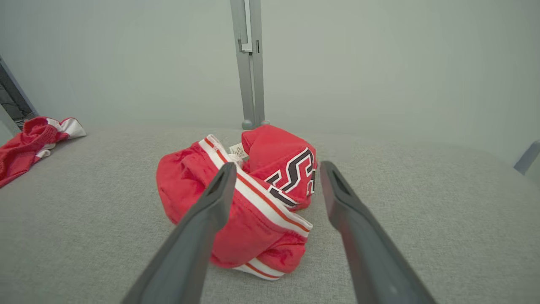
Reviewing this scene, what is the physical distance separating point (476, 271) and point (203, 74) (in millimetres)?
752

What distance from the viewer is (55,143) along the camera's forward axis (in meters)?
0.420

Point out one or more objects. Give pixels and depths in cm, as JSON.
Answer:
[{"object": "garment", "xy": [181, 190], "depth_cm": 17.3}]

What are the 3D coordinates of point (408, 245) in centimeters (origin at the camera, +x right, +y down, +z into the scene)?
(15.6, 10.6, 23.0)

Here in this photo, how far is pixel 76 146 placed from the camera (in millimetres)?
411

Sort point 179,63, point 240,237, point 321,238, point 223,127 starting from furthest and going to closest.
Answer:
point 223,127, point 179,63, point 321,238, point 240,237

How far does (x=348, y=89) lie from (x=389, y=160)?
0.351 meters

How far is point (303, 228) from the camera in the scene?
7.48 inches

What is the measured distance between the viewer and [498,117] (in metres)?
0.608

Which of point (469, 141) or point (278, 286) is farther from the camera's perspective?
point (469, 141)

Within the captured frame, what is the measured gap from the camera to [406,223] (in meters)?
0.253

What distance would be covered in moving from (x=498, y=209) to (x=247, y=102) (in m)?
0.646

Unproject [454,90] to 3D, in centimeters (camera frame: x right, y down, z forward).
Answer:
(53.8, -17.8, 58.8)

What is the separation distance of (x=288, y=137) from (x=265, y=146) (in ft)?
0.099

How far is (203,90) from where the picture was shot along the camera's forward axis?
0.721 m

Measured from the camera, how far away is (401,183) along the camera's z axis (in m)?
0.309

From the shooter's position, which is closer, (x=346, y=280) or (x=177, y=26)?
(x=346, y=280)

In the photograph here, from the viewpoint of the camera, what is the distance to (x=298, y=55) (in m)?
0.608
